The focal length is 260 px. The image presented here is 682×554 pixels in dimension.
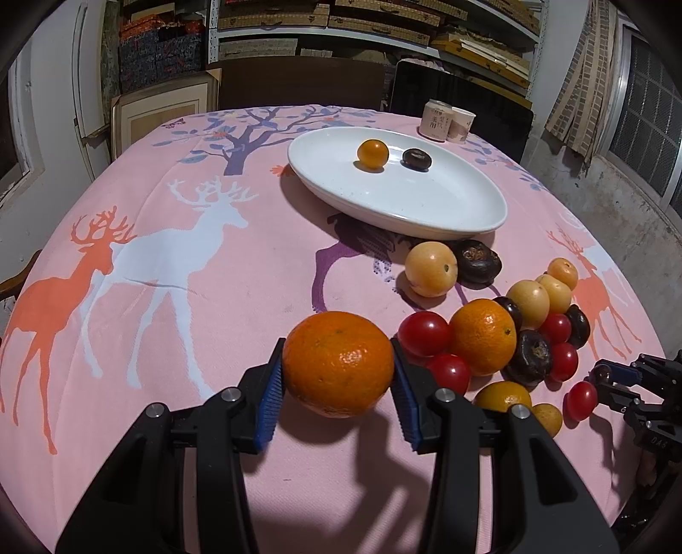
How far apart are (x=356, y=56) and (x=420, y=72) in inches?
13.83

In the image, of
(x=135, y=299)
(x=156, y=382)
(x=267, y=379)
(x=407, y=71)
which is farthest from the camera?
(x=407, y=71)

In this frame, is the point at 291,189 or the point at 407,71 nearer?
the point at 291,189

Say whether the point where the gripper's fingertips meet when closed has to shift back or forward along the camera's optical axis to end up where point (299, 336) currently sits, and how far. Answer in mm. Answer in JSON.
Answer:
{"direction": "back", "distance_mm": 32}

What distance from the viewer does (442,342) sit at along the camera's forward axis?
136 millimetres

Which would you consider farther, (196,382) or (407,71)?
(407,71)

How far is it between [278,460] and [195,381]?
6.0 cm

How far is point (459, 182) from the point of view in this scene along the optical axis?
315 mm

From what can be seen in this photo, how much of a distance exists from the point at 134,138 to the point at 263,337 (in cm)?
149.5

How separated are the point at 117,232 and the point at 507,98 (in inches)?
71.92

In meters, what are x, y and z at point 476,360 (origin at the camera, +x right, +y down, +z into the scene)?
(0.078, 0.044, 0.126)

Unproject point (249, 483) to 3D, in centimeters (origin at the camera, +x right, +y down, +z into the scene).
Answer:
(-4.1, 9.6, 9.1)

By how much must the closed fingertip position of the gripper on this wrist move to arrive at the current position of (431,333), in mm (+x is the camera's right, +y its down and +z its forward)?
(53, -5, 6)

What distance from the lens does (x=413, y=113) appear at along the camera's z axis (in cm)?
112.5

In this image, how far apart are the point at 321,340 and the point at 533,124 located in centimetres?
202.8

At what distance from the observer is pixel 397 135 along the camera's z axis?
355 mm

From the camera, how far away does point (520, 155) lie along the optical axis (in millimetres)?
1327

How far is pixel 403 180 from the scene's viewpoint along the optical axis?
29.6cm

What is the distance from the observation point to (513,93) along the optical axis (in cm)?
103.2

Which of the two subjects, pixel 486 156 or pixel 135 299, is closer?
pixel 135 299

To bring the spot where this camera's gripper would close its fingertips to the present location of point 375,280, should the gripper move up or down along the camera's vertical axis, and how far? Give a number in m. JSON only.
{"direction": "up", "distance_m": 0.035}

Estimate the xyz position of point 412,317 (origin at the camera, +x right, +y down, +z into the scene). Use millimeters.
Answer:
(44, 21, 146)

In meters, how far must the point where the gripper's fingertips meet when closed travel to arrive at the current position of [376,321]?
0.045

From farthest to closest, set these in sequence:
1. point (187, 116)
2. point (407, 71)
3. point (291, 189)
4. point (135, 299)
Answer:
1. point (407, 71)
2. point (187, 116)
3. point (291, 189)
4. point (135, 299)

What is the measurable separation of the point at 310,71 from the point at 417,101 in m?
0.565

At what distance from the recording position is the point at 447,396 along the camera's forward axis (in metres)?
0.075

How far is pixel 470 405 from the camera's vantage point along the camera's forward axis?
0.069 m
